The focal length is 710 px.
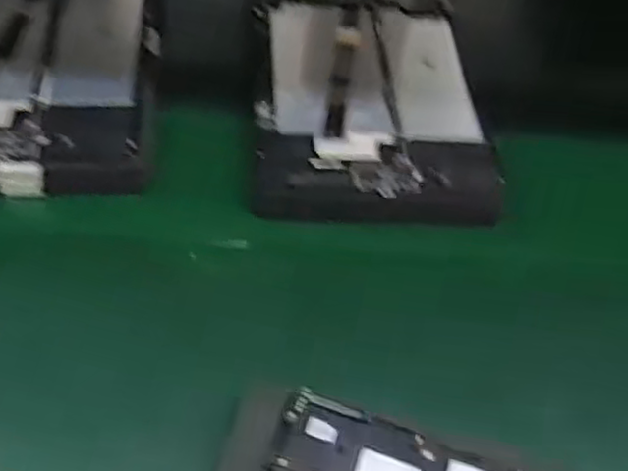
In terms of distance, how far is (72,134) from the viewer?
404mm

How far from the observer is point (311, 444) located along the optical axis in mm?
314

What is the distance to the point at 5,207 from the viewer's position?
446 millimetres

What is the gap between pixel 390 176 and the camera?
42.0 cm

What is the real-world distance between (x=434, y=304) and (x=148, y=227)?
0.637 feet

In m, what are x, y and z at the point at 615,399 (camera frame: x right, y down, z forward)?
(0.168, 0.092, 0.407)

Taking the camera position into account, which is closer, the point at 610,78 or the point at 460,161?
the point at 460,161

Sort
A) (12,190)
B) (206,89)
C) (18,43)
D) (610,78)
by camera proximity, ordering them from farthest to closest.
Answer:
(610,78) → (206,89) → (18,43) → (12,190)

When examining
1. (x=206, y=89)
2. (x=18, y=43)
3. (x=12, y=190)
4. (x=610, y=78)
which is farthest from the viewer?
(x=610, y=78)

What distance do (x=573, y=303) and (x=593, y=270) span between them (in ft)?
0.075

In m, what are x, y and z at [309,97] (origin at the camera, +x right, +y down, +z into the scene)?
(-0.003, -0.088, 0.448)

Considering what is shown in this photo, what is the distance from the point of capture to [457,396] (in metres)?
0.450

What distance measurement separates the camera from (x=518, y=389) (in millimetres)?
435

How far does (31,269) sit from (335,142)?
0.218 m

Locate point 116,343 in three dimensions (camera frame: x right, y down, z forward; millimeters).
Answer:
(-136, 75, 479)

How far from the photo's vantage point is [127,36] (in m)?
0.451

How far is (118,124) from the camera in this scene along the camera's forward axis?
0.409 metres

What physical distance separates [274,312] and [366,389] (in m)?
0.077

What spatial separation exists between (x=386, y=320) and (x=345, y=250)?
2.08 inches

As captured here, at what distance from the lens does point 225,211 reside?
1.543ft

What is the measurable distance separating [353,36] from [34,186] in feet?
0.773

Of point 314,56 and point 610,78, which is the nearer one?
point 314,56

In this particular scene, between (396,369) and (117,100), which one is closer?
(117,100)
